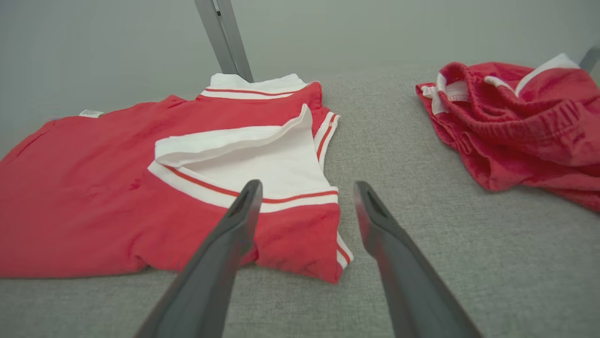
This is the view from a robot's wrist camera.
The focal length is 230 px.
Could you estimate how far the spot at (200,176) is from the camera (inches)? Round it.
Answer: 7
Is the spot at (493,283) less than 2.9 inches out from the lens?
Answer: nope
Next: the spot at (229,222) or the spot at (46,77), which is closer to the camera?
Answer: spot at (229,222)
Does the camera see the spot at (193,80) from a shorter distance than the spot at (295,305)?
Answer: nope
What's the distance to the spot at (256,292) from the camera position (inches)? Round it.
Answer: 5
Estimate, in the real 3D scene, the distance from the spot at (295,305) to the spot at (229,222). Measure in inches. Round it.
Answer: 3
